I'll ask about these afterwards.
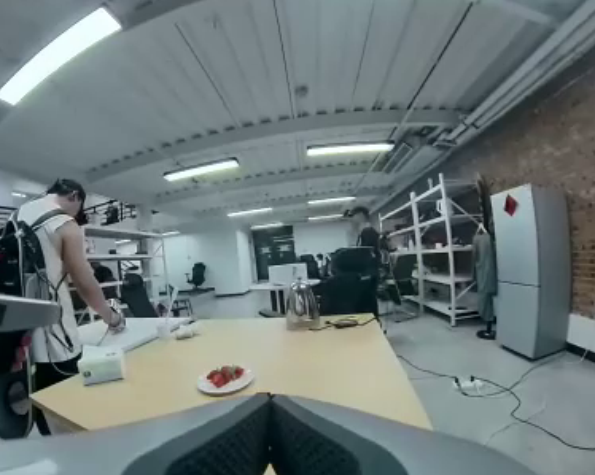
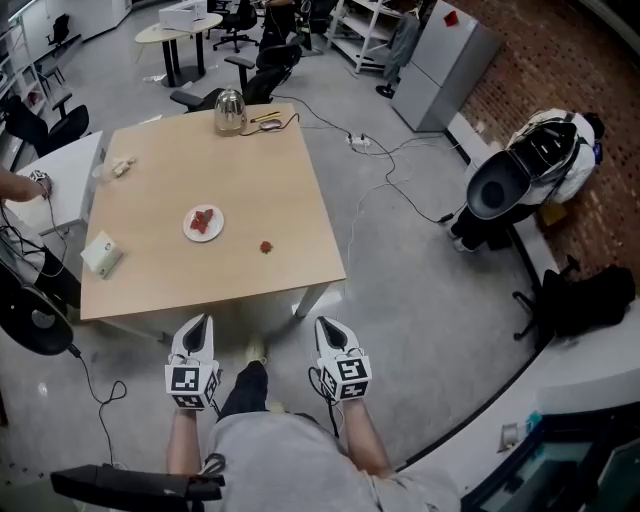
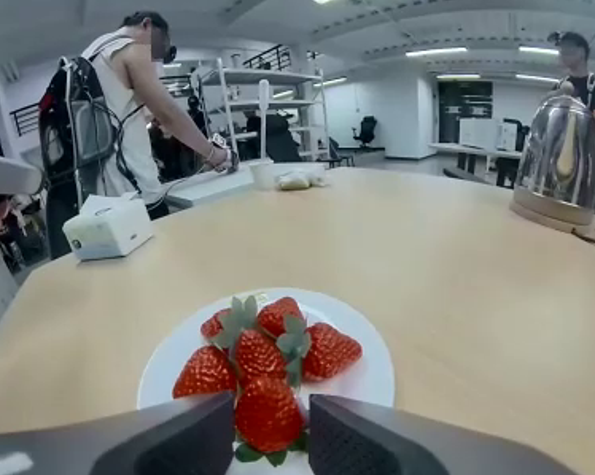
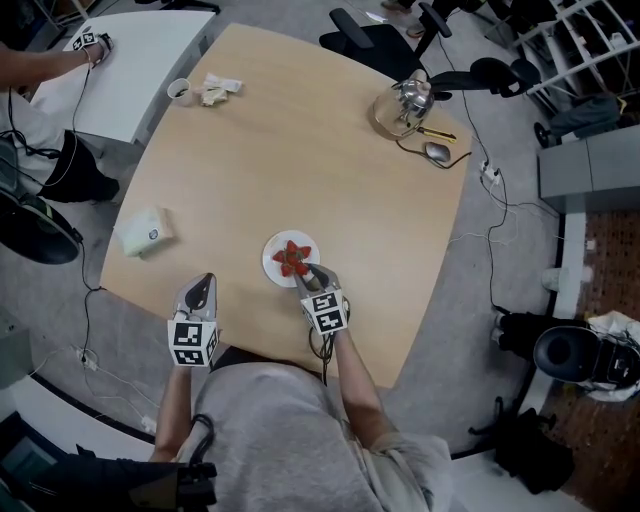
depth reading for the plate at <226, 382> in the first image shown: 0.52 m
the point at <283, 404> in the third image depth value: 0.09 m
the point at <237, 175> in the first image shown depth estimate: 4.68 m
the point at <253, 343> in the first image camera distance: 0.84 m
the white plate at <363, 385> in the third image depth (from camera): 0.11 m
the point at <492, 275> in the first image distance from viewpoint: 2.18 m
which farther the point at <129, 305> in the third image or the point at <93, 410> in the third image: The point at <129, 305> in the third image
